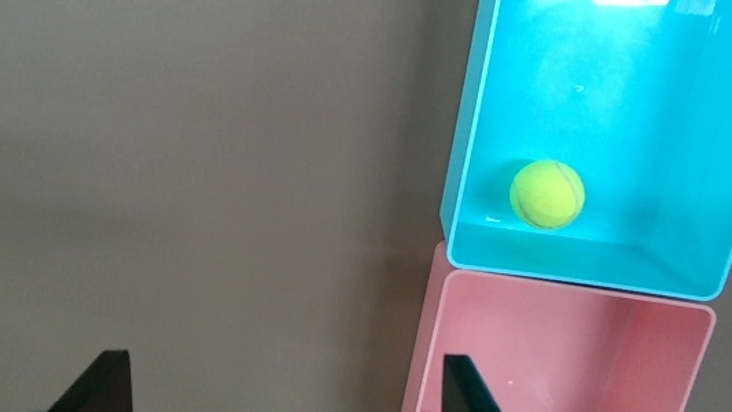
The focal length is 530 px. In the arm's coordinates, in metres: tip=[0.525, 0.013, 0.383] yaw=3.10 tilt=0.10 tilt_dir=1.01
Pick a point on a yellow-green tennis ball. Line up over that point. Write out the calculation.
Yellow-green tennis ball: pixel (547, 194)
Going straight down, the gripper lands at: (331, 152)
Error right in the image ≈ 0.199 m
Error up in the image ≈ -0.029 m
Image right, in the arm's axes = (cos(yaw), sin(yaw)) = (cos(3.10), sin(3.10)) = (-0.999, 0.042)
Image up, in the arm's axes = (-sin(yaw), cos(yaw)) = (-0.042, -0.999)
Move = error right · image right + error up · image up = 0.199 · (-0.999, 0.042) + (-0.029) · (-0.042, -0.999) = (-0.198, 0.037) m
New position = tip + move = (0.525, 0.013) + (-0.198, 0.037) = (0.327, 0.050) m
Distance to move = √((-0.198)² + 0.037²) = 0.201 m
Lined up before moving (within 0.02 m)? 0.201 ≥ 0.02, so no
